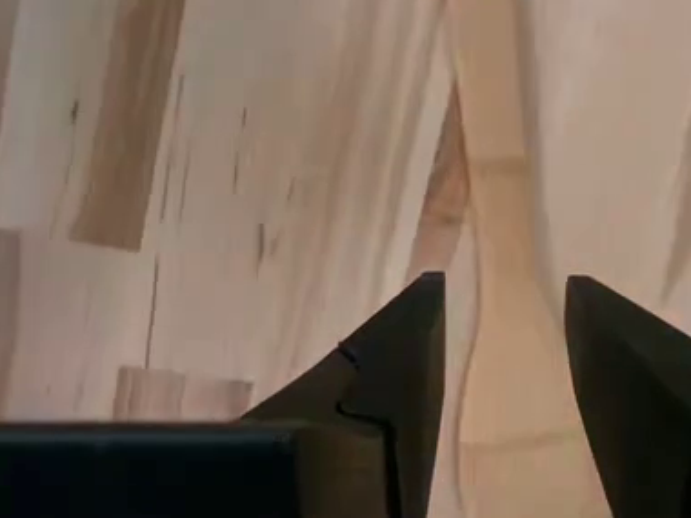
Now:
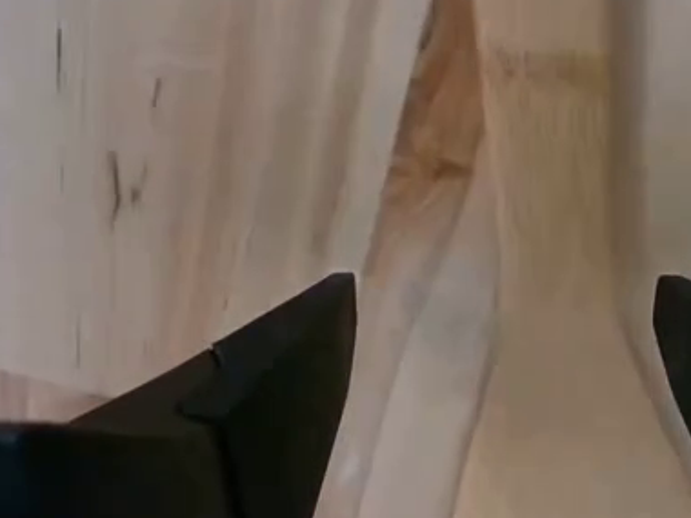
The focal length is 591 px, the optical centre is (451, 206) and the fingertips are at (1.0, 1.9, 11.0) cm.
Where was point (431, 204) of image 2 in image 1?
[441, 239]
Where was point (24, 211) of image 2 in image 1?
[201, 263]
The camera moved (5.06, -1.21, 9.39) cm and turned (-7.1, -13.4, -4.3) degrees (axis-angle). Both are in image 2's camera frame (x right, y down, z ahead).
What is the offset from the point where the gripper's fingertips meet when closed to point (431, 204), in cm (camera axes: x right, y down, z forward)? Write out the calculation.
Same point in image 1: (441, 239)
Lens distortion: small
Corrected for the turn = (441, 239) rotated by (7.1, 13.4, 4.3) degrees = (582, 170)
Parallax in x = 582 - 431 = 151 px
Pixels from centre = 582 - 451 = 131 px
Depth = (focal length * move right - pixels from centre * move ahead) / parallax = (591 * 5.06 - 131 * 9.39) / 151 = (2990.46 - 1230.09) / 151 = 1760.37 / 151 = 11.7 cm
Right of the camera = (x - centre x) * depth / focal length = (431 - 451) * 11.7 / 591 = -0.4 cm
Down from the camera = (y - centre y) * depth / focal length = (204 - 206) * 11.7 / 591 = 0.0 cm
Offset = (right, down, depth) - fingertips = (-0.4, 0.0, 11.7) - (1.0, 1.9, 11.0) = (-1.4, -1.9, 0.7) cm
If I closed now, would that point be between the fingertips? maybe
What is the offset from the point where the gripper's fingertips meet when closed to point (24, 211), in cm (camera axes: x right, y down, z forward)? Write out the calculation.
Same point in image 1: (201, 263)
Lens distortion: small
Corrected for the turn = (201, 263) rotated by (7.1, 13.4, 4.3) degrees = (352, 175)
Parallax in x = 352 - 24 = 328 px
Pixels from centre = 352 - 451 = -99 px
Depth = (focal length * move right - pixels from centre * move ahead) / parallax = (591 * 5.06 - (-99) * 9.39) / 328 = (2990.46 - (-929.61)) / 328 = 3920.07 / 328 = 12.0 cm
Right of the camera = (x - centre x) * depth / focal length = (24 - 451) * 12.0 / 591 = -8.7 cm
Down from the camera = (y - centre y) * depth / focal length = (211 - 206) * 12.0 / 591 = 0.1 cm
Offset = (right, down, depth) - fingertips = (-8.7, 0.1, 12.0) - (1.0, 1.9, 11.0) = (-9.7, -1.8, 1.0) cm
If I closed now, would that point be between the fingertips? no
